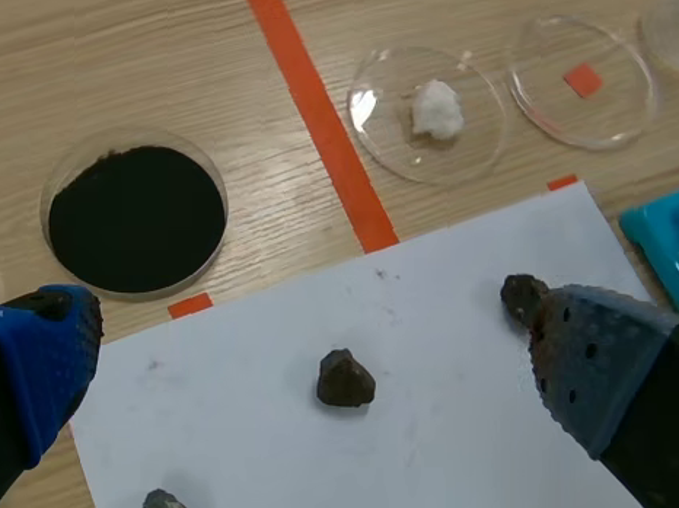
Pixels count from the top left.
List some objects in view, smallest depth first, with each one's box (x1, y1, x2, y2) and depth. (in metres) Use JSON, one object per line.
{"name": "dark rock", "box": [316, 349, 376, 408], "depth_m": 0.251}
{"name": "orange tape strip", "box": [168, 293, 213, 319], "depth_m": 0.272}
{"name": "dark rock", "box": [500, 274, 549, 329], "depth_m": 0.275}
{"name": "black powder", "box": [48, 146, 226, 294], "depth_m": 0.279}
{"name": "white cotton ball", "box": [412, 80, 465, 141], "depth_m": 0.307}
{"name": "petri dish", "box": [347, 45, 507, 185], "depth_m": 0.322}
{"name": "petri dish", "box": [507, 15, 657, 150], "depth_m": 0.340}

